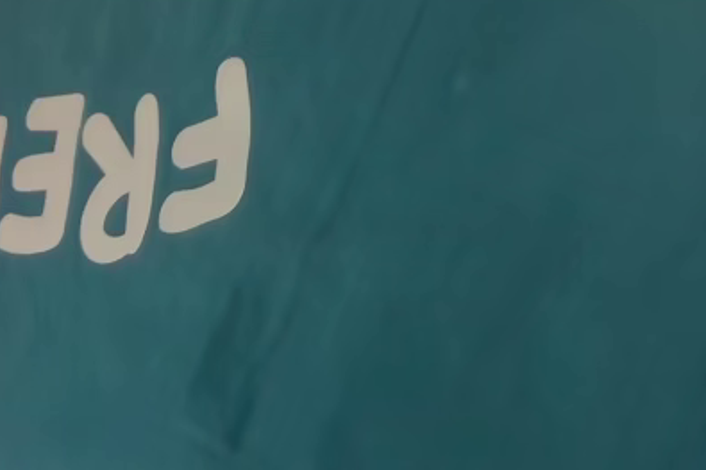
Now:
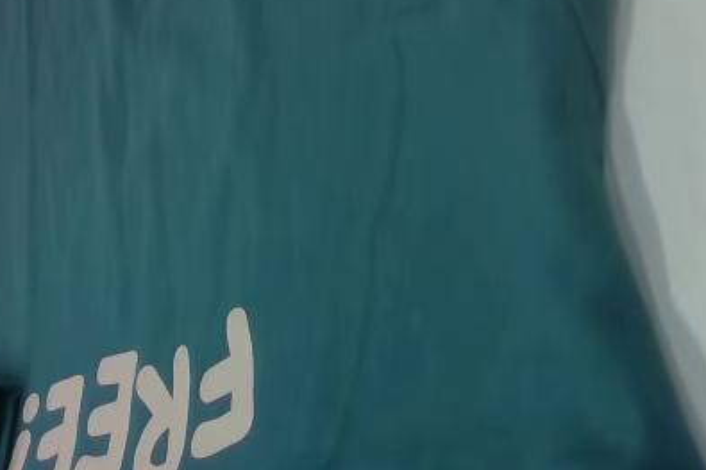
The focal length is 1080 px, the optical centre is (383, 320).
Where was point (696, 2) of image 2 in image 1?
out of view
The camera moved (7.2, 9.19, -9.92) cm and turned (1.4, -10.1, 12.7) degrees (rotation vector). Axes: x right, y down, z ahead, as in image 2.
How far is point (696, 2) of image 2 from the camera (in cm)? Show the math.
Match in image 1: out of view, so can't triangulate
Depth by eye: about 24.8 cm
